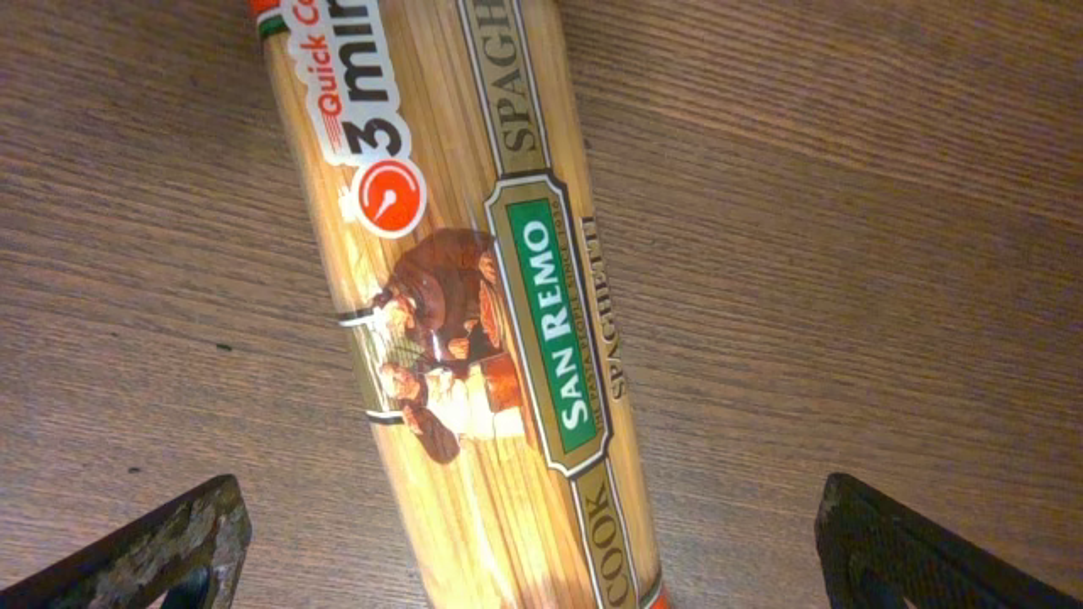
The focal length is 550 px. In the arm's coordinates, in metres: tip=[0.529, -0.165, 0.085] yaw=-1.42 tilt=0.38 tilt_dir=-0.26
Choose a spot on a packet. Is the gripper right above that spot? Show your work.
Packet: at (491, 322)
Spot straight below the gripper: (508, 425)
Offset right in the picture ≈ -0.005 m
Offset up in the picture ≈ 0.026 m
Picture right, in the arm's axes = (cos(yaw), sin(yaw)) = (cos(-1.42), sin(-1.42)) = (0.150, -0.989)
Picture up, in the arm's axes = (-sin(yaw), cos(yaw)) = (0.989, 0.150)
Move = offset right * picture right + offset up * picture up = -0.005 * (0.150, -0.989) + 0.026 * (0.989, 0.150) = (0.025, 0.009) m
Goal = tip + move = (0.529, -0.165) + (0.025, 0.009) = (0.554, -0.156) m
Distance to move = sqrt(0.025^2 + 0.009^2) = 0.027 m
Lined up (within 0.02 m)? 0.027 >= 0.02, so no
